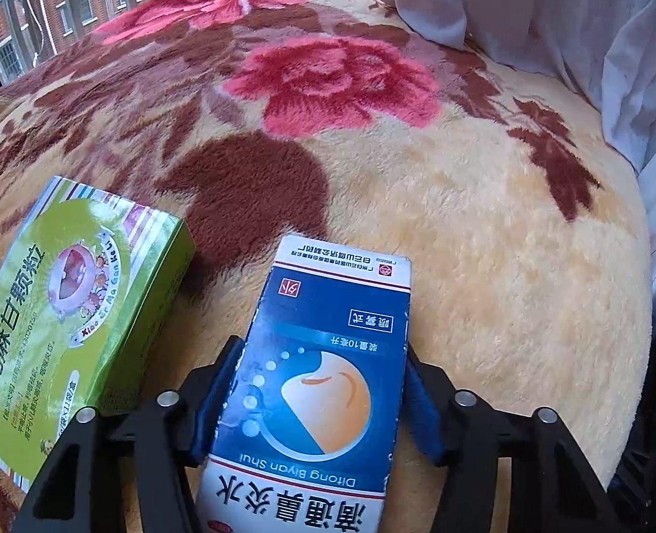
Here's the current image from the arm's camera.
Where in the image can you see a green box? column 68, row 312
Checking: how far is the floral blanket at column 486, row 206 from the surface at column 372, row 69? Tell me briefly. Around 0.167 metres.
